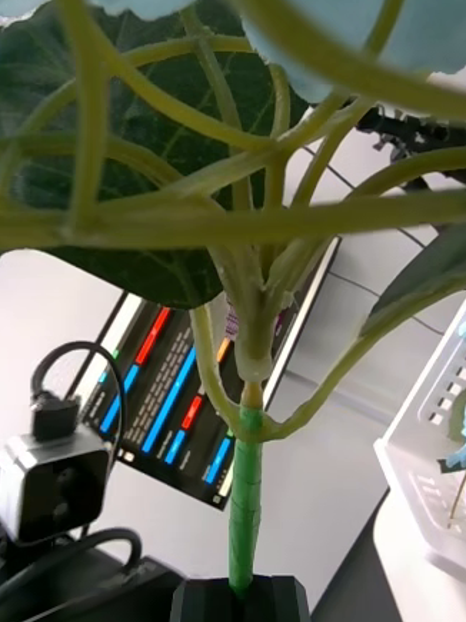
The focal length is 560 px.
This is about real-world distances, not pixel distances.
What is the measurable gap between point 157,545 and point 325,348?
1181 millimetres

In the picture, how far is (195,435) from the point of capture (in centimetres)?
187.6

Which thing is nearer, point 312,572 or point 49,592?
point 49,592

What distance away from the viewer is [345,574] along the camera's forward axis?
2.599m

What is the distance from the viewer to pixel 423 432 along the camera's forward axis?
31.46 inches

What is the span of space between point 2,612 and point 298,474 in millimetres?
2331

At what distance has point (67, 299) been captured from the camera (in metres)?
2.235

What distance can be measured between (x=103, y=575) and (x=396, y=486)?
1.766ft

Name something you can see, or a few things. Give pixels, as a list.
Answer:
- blue flower [245,485]

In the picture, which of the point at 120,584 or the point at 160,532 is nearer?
the point at 120,584

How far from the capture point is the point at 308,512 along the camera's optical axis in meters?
2.502

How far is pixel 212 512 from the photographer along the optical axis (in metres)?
2.494

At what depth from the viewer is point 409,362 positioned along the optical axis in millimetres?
2312

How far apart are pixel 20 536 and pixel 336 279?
207.3 cm

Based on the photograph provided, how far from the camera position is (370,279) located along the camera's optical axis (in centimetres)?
221.5

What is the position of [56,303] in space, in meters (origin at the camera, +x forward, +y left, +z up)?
(2.236, 0.704, 0.028)

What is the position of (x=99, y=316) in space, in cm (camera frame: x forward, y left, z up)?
(223.6, 53.2, -2.3)

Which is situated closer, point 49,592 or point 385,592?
point 49,592
